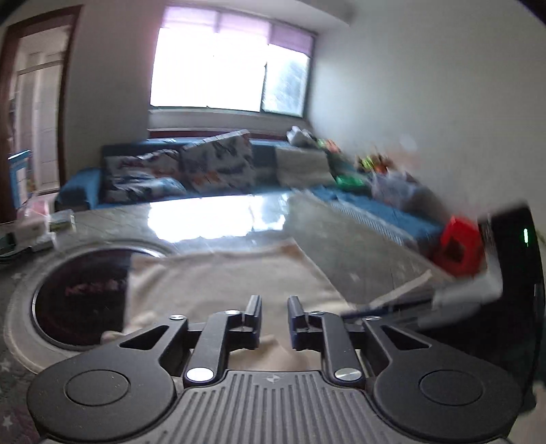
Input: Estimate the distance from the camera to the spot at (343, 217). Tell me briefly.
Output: Maybe 0.67 meters.
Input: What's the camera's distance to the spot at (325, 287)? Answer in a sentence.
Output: It's roughly 0.36 meters from the lens.
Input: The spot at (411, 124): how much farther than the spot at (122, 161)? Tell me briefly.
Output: Around 0.31 meters, I think.
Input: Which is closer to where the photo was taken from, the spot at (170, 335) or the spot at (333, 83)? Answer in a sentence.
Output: I'd say the spot at (170, 335).
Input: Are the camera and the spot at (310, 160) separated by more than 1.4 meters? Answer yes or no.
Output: Yes
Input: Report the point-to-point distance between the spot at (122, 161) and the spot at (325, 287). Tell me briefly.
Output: Just about 1.84 meters.
